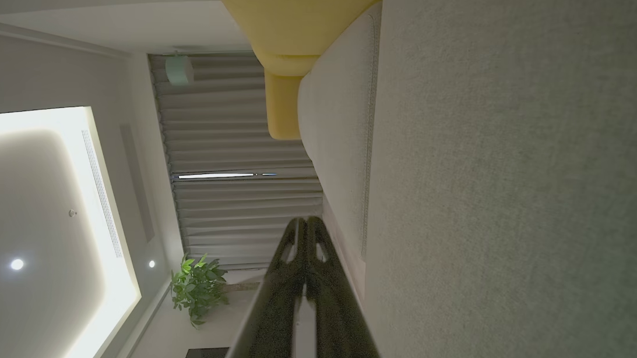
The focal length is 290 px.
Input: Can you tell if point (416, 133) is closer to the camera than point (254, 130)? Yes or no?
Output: Yes
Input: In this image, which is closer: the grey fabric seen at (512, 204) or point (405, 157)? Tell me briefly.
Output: Should be the grey fabric seen at (512, 204).
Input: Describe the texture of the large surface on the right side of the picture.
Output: Finely woven, slightly speckled fabric
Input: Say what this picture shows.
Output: It shows a sideways view of a room with grey and yellow upholstered furniture, grey curtains, a green plant and a lit ceiling, with a dark gripper at the bottom.
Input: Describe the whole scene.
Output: The view is turned sideways, showing a room with a grey upholstered surface filling the right side and yellow padded shapes near the top. Closed grey curtains and a leafy green plant are in the background, and a ceiling with glowing recessed lighting is on the left. Dark gripper fingers reach in from the bottom edge.
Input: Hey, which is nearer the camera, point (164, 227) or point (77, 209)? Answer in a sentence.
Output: Point (77, 209) is nearer.
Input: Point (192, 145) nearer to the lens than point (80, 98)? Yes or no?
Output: No
